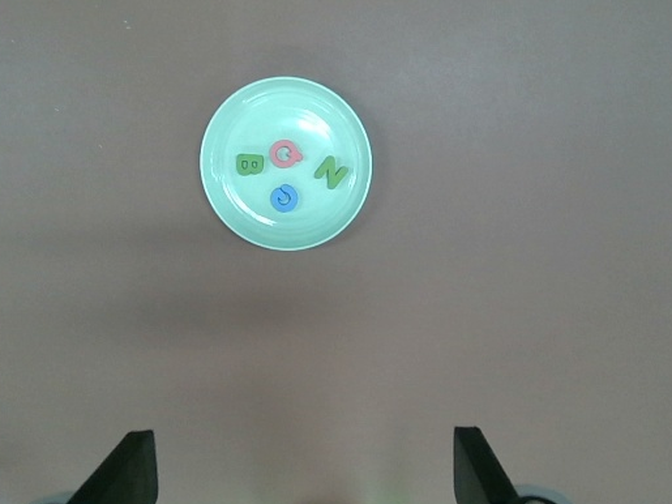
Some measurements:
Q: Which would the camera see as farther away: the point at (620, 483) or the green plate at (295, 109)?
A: The point at (620, 483)
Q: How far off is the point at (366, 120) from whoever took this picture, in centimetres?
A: 59.6 centimetres
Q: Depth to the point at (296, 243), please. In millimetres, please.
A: 607 millimetres
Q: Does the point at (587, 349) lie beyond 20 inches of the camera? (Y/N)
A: Y
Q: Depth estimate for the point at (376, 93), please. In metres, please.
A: 0.590 metres
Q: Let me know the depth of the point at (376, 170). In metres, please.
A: 0.609 metres
